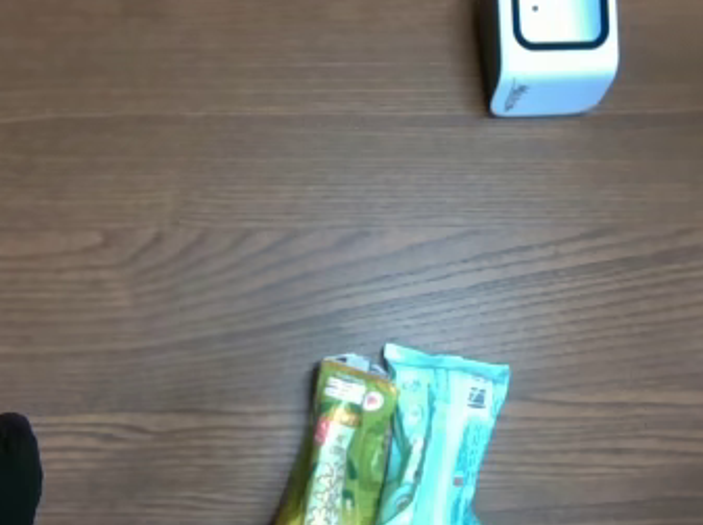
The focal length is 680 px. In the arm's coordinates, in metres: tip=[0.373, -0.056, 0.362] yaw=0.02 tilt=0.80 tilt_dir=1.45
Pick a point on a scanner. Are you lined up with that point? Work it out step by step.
Scanner: at (551, 19)
Going straight down, the gripper lands at: (305, 447)
Error right in the picture: about 0.161 m
Error up in the picture: about 0.290 m
Picture right, in the arm's axes = (cos(yaw), sin(yaw)) = (cos(0.02), sin(0.02)) = (1.000, 0.020)
Picture up, in the arm's axes = (-sin(yaw), cos(yaw)) = (-0.020, 1.000)
Move = error right * picture right + error up * picture up = 0.161 * (1.000, 0.020) + 0.290 * (-0.020, 1.000) = (0.155, 0.293) m
New position = tip + move = (0.373, -0.056) + (0.155, 0.293) = (0.528, 0.237) m
Length of the move = sqrt(0.155^2 + 0.293^2) = 0.331 m
Lined up (within 0.02 m)? 0.331 >= 0.02, so no
